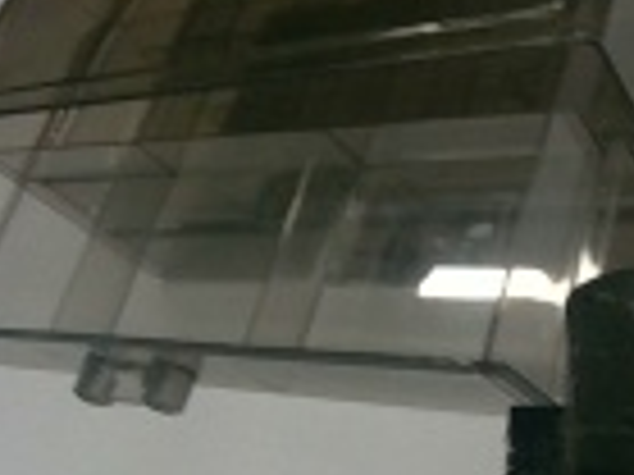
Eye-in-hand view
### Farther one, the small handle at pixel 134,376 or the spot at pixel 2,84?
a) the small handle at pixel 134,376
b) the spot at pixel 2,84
b

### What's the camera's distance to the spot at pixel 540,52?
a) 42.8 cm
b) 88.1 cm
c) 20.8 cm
c

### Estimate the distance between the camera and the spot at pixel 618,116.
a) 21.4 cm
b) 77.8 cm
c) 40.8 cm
a

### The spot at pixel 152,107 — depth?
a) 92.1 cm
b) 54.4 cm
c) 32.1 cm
c

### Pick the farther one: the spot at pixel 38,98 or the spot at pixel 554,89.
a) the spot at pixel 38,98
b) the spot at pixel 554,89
a

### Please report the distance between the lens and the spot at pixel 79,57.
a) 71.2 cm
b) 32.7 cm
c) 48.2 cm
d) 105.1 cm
b

